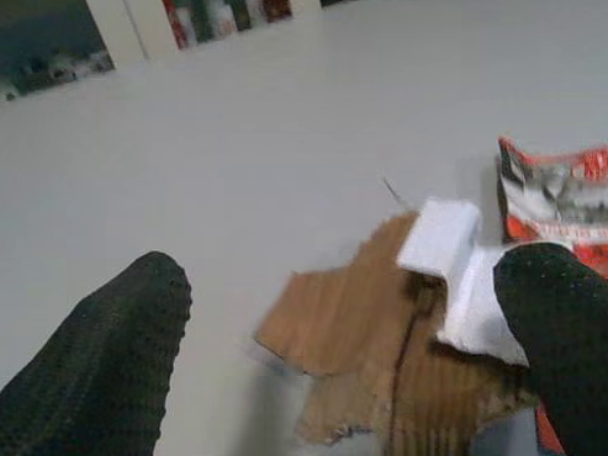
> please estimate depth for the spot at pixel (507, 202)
Around 0.218 meters.
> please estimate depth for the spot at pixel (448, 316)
Around 0.138 meters.
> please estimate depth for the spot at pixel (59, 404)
Around 0.061 meters.
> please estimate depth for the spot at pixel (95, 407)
Around 0.063 meters.
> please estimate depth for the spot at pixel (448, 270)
Around 0.137 meters.
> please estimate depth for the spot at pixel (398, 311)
Around 0.152 meters.
